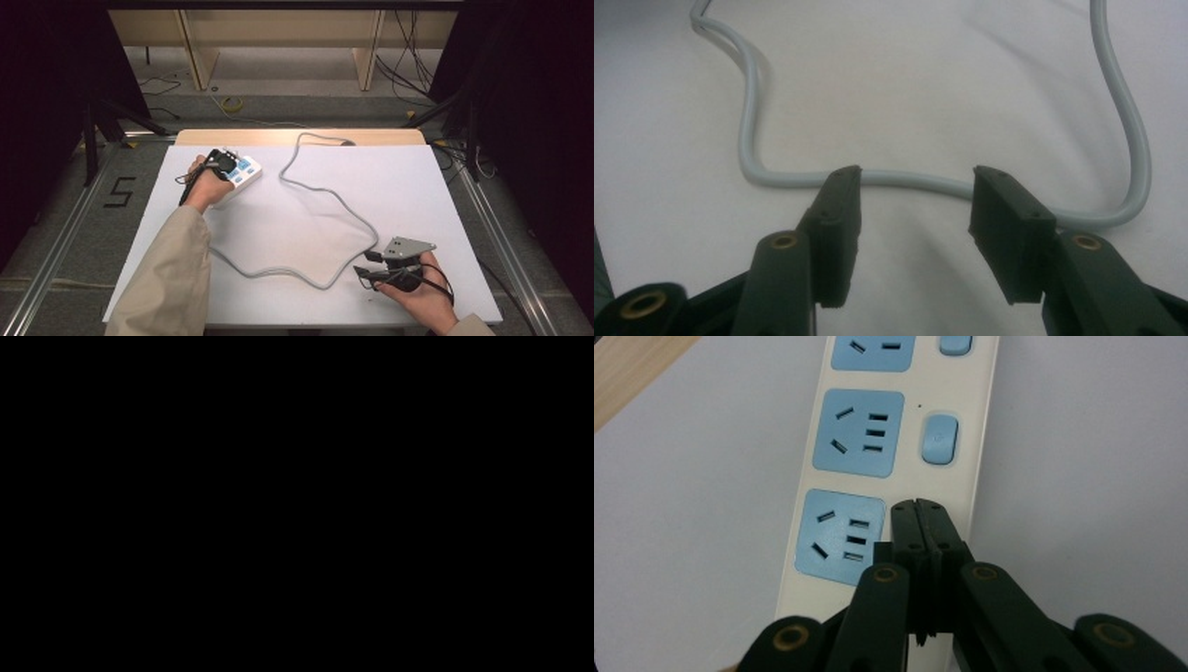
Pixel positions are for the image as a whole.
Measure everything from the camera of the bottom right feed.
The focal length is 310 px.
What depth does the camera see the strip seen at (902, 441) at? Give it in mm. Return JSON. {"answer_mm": 115}
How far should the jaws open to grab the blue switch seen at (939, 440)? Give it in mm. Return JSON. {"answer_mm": 12}
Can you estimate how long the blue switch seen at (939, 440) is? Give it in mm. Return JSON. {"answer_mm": 19}
